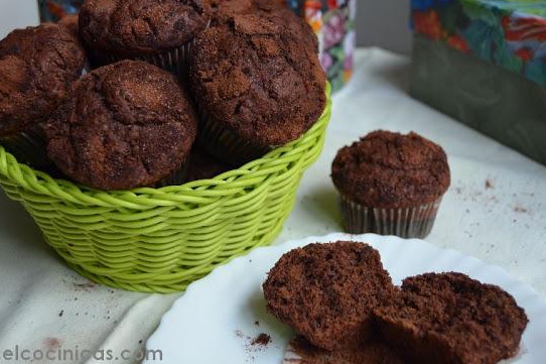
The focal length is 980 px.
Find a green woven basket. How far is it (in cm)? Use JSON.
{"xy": [162, 216], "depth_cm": 48.7}
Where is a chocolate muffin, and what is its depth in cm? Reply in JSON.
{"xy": [256, 79], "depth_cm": 50.2}
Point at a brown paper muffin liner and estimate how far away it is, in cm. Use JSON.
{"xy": [389, 219], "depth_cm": 56.4}
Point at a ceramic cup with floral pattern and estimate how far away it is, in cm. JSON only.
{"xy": [315, 1], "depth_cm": 68.6}
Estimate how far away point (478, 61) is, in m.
0.665
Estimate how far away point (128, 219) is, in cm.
48.3
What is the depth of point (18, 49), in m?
0.499
